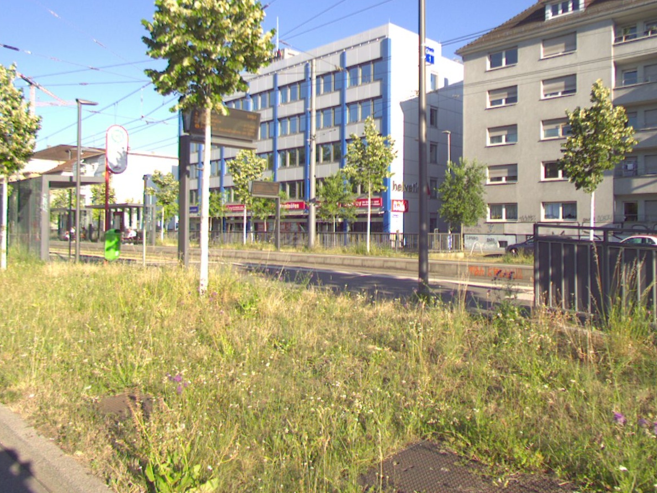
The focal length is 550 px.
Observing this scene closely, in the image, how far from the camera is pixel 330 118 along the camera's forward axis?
56.7 metres

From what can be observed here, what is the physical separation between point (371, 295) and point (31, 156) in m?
12.4

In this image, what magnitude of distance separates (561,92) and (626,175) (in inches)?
274

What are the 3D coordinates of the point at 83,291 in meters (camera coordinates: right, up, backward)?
(-4.35, -0.76, -10.01)

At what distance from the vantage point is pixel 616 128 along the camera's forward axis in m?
17.5

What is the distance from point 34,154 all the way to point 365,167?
13826 mm

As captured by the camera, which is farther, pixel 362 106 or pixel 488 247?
pixel 362 106

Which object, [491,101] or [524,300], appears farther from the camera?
[491,101]

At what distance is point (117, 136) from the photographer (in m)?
13.7

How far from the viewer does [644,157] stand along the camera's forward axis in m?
33.7

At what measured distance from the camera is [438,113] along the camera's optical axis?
2050 inches

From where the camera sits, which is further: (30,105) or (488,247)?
(488,247)

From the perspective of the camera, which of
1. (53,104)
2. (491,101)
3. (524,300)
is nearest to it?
(524,300)

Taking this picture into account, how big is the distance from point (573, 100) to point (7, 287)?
3460 centimetres

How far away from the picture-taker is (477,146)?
40833 millimetres

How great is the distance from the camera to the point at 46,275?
43.7ft

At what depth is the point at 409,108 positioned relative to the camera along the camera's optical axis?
48.9 meters

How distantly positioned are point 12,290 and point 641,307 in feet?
34.9

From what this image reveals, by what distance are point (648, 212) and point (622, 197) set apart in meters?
1.76

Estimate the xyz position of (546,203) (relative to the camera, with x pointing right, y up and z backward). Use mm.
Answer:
(14985, 2848, -37386)

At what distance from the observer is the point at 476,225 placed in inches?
1615

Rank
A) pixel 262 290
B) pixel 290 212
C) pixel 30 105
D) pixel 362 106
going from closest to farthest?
pixel 262 290, pixel 30 105, pixel 362 106, pixel 290 212

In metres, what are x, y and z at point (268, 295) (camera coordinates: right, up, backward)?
(-0.82, -0.65, -7.66)
